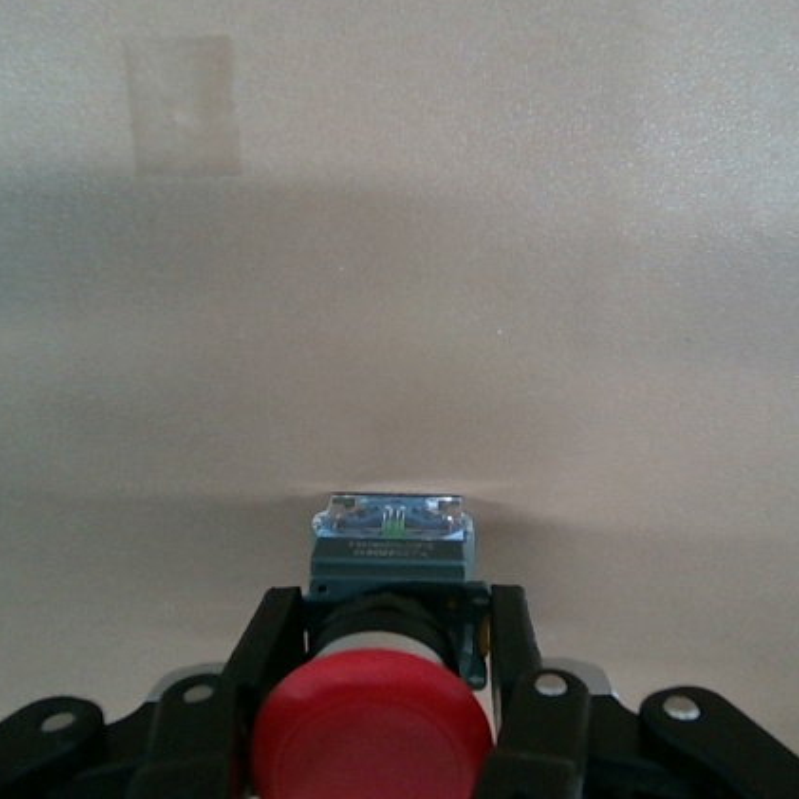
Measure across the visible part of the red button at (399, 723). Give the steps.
Real size: about 3.6 cm
Endpoints: (255, 723), (486, 723)
Size in the image = 486 - 255 = 231 px
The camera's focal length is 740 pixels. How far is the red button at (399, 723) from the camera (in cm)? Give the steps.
Distance from the camera = focal length * real size / size in the image = 740 * 3.6 / 231 = 11.5 cm
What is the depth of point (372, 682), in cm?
11.4
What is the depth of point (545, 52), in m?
0.16
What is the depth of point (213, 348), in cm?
17.5
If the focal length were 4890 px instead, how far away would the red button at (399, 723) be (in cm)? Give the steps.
Distance from the camera = focal length * real size / size in the image = 4890 * 3.6 / 231 = 76.2 cm
